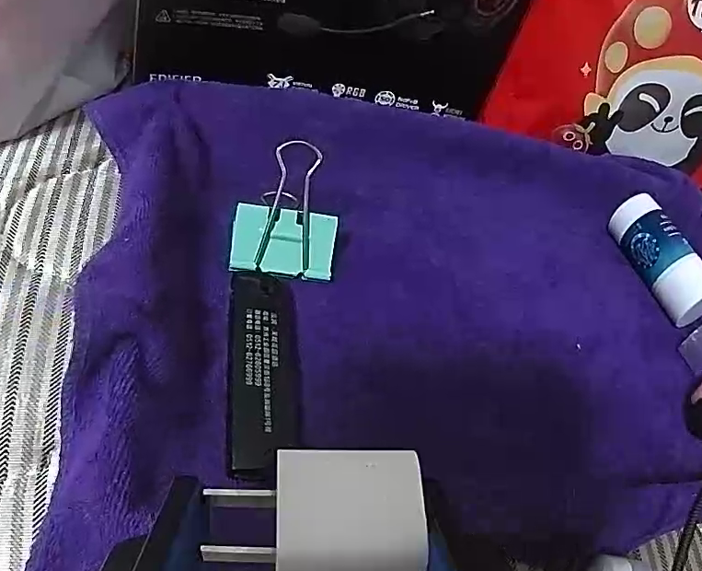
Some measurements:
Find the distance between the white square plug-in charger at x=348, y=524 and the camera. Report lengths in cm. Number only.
9.5
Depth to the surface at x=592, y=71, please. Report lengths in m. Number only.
0.301
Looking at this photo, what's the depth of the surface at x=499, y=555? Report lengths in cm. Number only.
8.6
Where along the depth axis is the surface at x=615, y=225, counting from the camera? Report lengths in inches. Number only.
12.3
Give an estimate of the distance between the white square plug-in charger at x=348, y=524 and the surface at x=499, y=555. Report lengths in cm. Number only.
2.8
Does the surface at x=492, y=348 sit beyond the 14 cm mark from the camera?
Yes.
